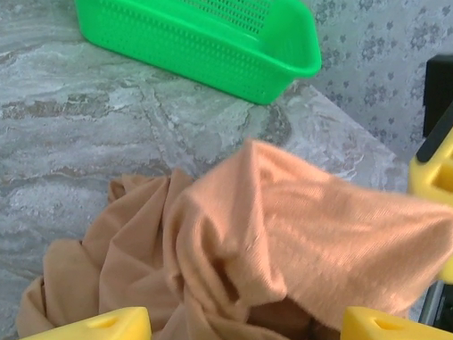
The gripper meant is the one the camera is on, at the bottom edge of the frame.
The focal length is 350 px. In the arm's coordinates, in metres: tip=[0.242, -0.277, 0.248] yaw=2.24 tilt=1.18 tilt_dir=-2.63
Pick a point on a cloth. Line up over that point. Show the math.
Cloth: pixel (247, 261)
Going straight down, the gripper lands at: (237, 333)
Offset right in the image: about -0.007 m (measured in the arm's xy plane; from this camera angle, the point appears right of the landing spot)
Offset up in the image: about 0.009 m
Image right, in the arm's axes = (cos(yaw), sin(yaw)) = (cos(2.24), sin(2.24)) = (-0.620, 0.784)
Image up, in the arm's axes = (-sin(yaw), cos(yaw)) = (-0.784, -0.620)
Move = offset right * image right + offset up * image up = -0.007 * (-0.620, 0.784) + 0.009 * (-0.784, -0.620) = (-0.003, -0.011) m
Goal = tip + move = (0.242, -0.277) + (-0.003, -0.011) = (0.239, -0.288) m
Length of the move = sqrt((-0.003)^2 + (-0.011)^2) = 0.011 m
Lined up before the move (within 0.02 m)? 0.011 < 0.02, so yes
